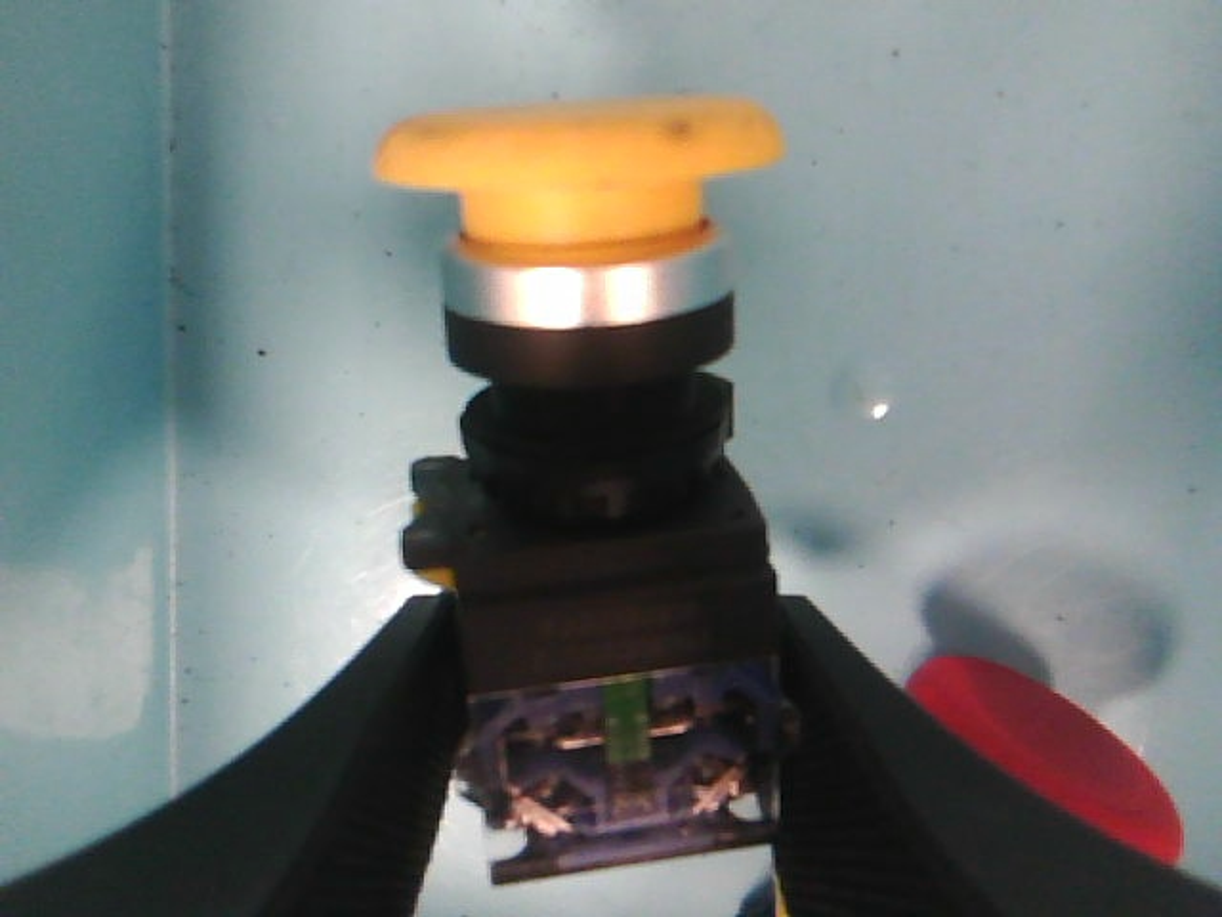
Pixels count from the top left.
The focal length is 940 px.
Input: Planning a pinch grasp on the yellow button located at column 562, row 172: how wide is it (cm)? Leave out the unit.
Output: 1.2
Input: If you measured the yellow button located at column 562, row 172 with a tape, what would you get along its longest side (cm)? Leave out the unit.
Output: 3.5
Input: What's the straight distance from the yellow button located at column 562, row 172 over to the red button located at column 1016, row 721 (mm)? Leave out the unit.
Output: 99
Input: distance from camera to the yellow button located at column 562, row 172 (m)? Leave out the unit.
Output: 0.082
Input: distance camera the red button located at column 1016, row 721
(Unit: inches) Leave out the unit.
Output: 5.1
